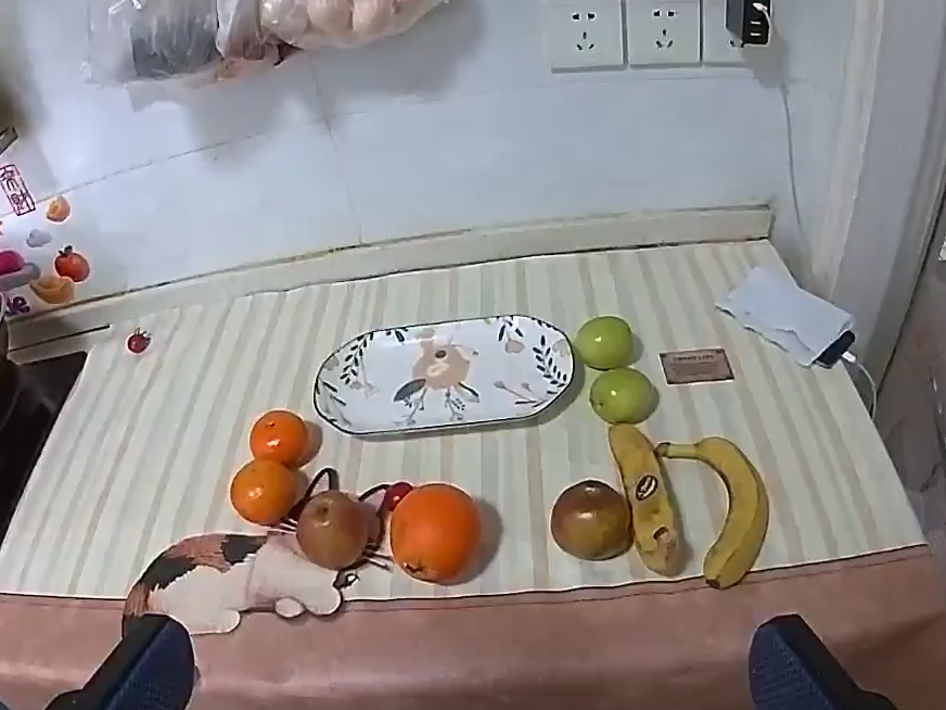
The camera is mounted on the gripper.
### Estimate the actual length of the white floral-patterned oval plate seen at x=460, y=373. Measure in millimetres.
That's around 278 mm.

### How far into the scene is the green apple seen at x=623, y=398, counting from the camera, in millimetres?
629 mm, roughly.

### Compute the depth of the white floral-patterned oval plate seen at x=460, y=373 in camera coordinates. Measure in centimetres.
Estimated at 72.2 cm.

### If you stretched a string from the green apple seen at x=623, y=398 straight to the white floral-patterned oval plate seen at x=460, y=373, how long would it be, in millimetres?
Close to 185 mm.

